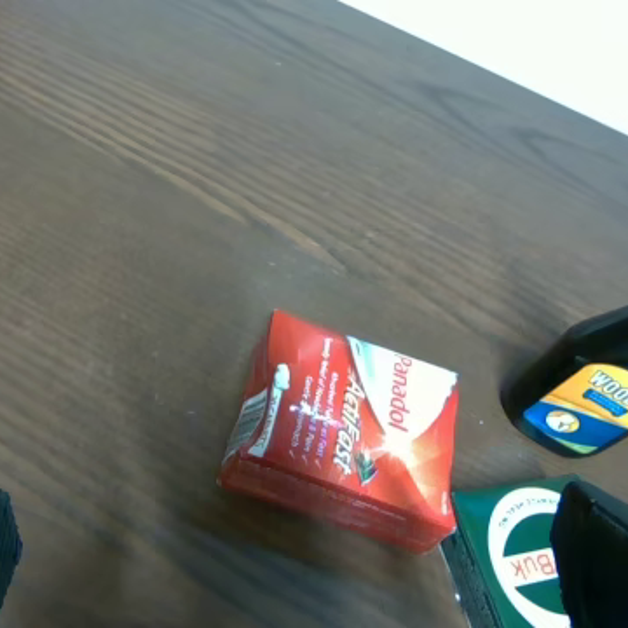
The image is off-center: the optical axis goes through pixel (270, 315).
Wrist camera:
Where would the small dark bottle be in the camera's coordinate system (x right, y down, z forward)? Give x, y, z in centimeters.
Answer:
(14.0, 2.4, 23.1)
